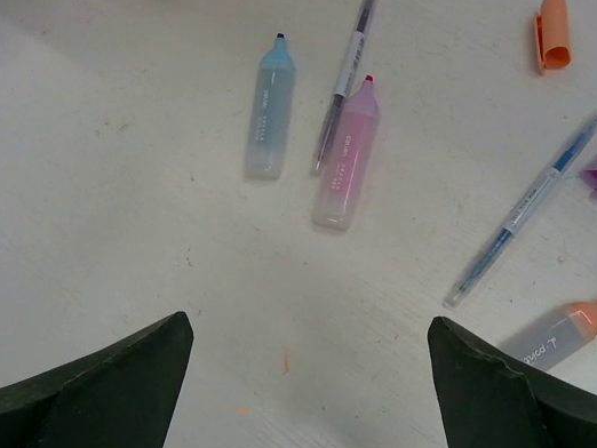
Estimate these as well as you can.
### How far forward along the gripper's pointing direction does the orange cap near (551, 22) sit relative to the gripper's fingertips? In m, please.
0.213

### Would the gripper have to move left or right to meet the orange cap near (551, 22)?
right

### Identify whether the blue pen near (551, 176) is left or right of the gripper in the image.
right

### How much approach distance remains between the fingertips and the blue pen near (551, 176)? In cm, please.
13.6

